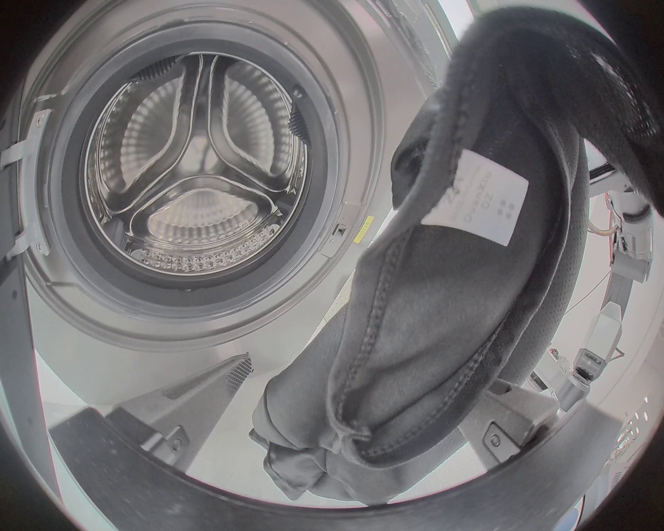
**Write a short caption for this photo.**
A gripper holds a dark garment in front of an open front-loading washing machine.

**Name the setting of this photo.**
It is a laundry setting, right in front of a front-loading machine with its door open.

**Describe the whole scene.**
A wide, fisheye view shows an open front-loading machine with a shiny, empty-looking metal drum on the left. On the right, a dark grey or black piece of fabric with visible seams and a white label hangs close to the camera. Gripper fingers show near the bottom, and some wires and connectors are visible at the right edge.

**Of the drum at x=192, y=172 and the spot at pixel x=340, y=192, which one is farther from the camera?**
drum at x=192, y=172

